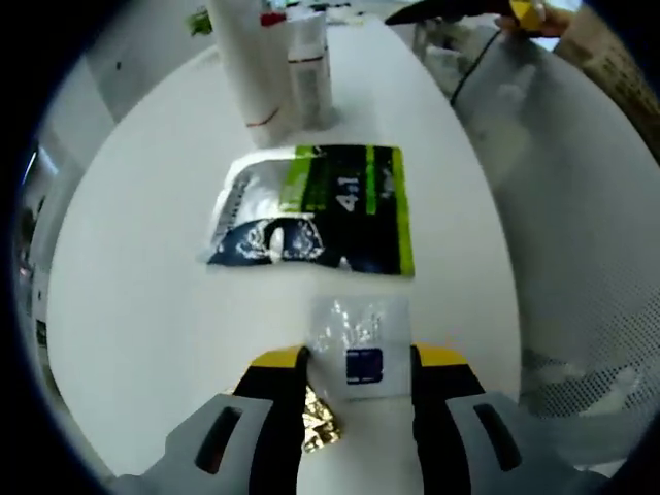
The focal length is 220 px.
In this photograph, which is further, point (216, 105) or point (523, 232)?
point (216, 105)

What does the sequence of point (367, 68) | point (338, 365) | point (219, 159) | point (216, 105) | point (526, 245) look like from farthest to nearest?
point (367, 68) > point (216, 105) > point (219, 159) > point (526, 245) > point (338, 365)

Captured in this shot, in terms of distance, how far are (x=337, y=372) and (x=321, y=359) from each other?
0.013 meters

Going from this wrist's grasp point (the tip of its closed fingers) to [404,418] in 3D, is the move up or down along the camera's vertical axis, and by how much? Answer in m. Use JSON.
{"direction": "down", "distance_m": 0.052}

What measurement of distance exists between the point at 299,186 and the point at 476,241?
0.145 meters

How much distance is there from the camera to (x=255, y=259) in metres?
0.139

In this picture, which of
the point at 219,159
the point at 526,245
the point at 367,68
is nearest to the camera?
the point at 526,245

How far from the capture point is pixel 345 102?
216 mm

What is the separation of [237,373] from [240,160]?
185 mm

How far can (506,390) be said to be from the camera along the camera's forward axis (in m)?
0.106

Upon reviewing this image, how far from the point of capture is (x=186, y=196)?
0.168m

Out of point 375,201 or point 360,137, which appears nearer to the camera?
point 375,201

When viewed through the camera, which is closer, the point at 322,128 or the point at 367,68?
the point at 322,128

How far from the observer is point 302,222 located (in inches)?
5.88

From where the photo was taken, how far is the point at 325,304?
0.434ft

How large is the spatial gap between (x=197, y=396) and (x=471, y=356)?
0.645 feet

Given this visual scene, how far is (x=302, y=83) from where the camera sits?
0.137 metres

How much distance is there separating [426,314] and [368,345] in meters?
0.042

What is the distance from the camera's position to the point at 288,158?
17.5cm

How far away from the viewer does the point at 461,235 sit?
0.496ft

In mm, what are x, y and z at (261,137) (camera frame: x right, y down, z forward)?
(-83, -108, 171)

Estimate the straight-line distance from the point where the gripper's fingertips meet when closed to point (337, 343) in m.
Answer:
0.006

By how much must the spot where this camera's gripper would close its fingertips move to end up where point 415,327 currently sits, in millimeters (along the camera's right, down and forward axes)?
(43, -4, 3)

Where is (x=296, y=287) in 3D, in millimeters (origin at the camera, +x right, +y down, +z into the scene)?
(-35, 22, 136)

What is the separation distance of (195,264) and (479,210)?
236 millimetres

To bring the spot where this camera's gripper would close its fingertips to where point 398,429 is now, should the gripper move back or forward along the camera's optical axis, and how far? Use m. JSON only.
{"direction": "back", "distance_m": 0.022}

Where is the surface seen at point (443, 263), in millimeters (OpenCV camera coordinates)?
(65, 7, 143)
